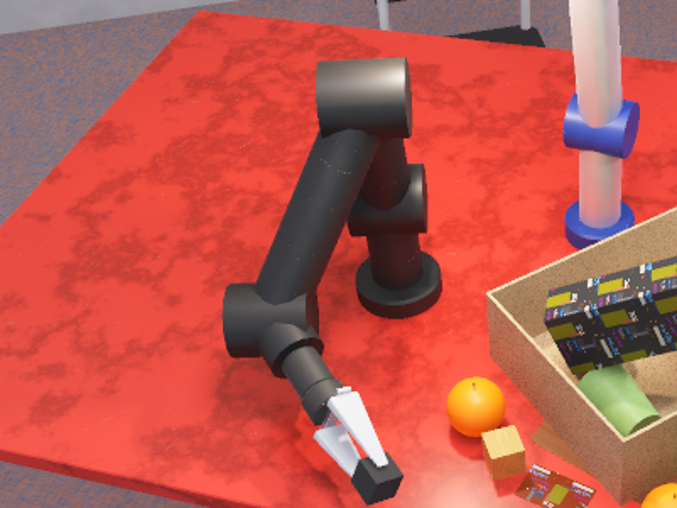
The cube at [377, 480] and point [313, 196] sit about 1.1 ft from each other.
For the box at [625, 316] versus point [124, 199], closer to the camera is the box at [625, 316].
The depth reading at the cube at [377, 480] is 4.2 ft.
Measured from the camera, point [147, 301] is 5.7 ft away.
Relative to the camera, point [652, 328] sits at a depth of 4.3 ft.
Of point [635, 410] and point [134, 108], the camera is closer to point [635, 410].
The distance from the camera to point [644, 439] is 4.1 ft.
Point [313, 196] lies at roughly 4.5 ft from the camera.
